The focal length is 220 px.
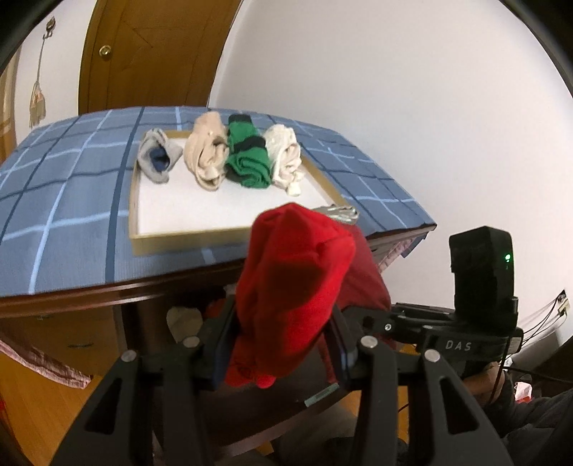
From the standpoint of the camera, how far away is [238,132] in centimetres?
31.3

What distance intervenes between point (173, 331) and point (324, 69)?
1047 mm

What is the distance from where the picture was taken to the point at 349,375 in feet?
0.222

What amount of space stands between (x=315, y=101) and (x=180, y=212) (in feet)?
2.850

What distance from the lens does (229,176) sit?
0.323 m

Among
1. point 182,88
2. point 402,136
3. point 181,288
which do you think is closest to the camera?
point 181,288

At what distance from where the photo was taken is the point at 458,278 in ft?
0.577

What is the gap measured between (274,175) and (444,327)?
0.309 meters

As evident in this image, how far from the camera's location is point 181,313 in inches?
11.09

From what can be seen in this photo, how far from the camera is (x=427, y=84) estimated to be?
0.494 m

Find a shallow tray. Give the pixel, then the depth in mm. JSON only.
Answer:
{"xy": [186, 244], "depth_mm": 211}

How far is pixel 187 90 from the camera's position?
3.357 feet

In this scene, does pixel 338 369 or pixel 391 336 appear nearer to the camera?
pixel 338 369

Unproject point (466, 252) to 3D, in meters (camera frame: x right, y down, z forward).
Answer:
(0.185, 0.009, 0.163)

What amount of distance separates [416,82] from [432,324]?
0.832m

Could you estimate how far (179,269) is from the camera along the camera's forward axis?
0.199m

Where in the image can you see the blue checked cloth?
[64,215]

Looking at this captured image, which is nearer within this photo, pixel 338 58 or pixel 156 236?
pixel 156 236

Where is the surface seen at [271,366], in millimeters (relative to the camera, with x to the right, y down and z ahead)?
(-5, 63, 101)

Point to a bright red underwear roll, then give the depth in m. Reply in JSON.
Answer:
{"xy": [290, 305], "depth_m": 0.081}
